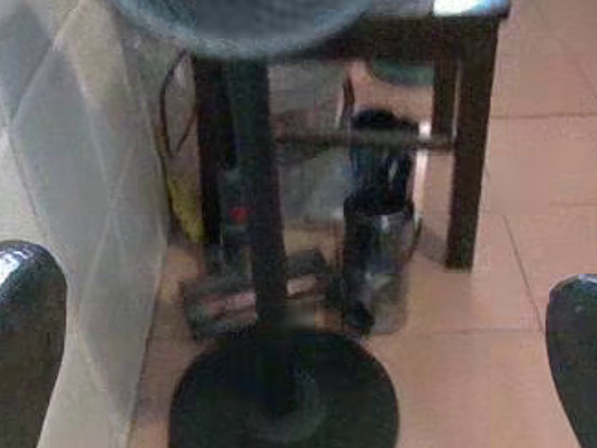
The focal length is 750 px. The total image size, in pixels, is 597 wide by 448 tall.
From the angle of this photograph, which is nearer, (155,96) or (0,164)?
(0,164)

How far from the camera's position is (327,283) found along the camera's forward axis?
3.448 feet

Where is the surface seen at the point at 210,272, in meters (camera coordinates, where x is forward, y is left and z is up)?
(1.087, 0.129, -0.071)

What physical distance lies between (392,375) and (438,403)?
68 millimetres

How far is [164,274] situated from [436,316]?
1.310 ft

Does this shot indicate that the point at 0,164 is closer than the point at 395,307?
Yes

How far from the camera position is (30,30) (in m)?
0.622

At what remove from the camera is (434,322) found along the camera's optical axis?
103.4cm

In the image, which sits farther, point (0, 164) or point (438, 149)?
point (438, 149)

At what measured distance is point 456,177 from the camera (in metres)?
1.010

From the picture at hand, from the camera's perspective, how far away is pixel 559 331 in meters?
0.103

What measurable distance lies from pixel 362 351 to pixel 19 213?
0.522 m

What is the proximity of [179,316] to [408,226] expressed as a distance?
1.136 ft

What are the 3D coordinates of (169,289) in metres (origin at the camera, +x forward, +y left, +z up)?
(1.088, 0.188, -0.096)

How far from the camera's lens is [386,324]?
1.009 metres

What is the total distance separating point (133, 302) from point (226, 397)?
16.8 centimetres

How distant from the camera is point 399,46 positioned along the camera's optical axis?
35.12 inches

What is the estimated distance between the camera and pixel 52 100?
667mm

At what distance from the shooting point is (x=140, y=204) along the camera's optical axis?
981mm

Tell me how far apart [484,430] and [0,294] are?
0.901 meters

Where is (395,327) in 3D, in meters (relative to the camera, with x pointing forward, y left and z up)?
(1.021, -0.131, -0.141)
